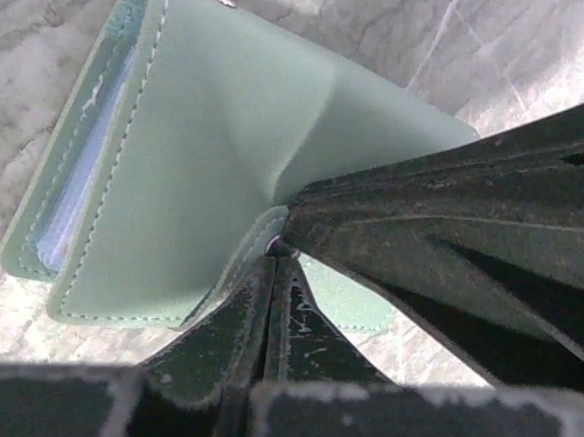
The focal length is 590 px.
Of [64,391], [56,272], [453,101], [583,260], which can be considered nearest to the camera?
[64,391]

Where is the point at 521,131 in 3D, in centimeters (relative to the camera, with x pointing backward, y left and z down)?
(-12.0, -4.7, -1.8)

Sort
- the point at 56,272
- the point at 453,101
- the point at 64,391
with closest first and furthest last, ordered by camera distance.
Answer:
the point at 64,391
the point at 56,272
the point at 453,101

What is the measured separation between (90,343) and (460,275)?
0.10m

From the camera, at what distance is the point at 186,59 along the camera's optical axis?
113 millimetres

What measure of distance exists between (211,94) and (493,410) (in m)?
0.10

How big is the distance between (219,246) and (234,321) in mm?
46

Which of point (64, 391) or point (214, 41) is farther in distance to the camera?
point (214, 41)

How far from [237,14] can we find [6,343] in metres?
0.10

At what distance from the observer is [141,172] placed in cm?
12.1

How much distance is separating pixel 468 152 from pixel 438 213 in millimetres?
17

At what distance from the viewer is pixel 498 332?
5.31 inches

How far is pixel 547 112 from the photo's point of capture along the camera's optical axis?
20.2 cm

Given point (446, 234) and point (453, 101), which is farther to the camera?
point (453, 101)

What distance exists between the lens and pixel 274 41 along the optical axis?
0.409 feet

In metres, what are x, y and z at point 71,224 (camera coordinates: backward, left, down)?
(-0.130, 0.048, 0.001)

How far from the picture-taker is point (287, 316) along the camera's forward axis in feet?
0.34

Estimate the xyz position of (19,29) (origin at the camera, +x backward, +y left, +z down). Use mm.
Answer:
(-111, 52, -36)

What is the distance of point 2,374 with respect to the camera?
3.5 cm

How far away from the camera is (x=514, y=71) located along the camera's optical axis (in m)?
0.18

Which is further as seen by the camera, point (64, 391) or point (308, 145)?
point (308, 145)

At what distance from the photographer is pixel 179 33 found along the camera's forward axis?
110 millimetres

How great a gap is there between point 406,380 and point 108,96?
18.4 centimetres
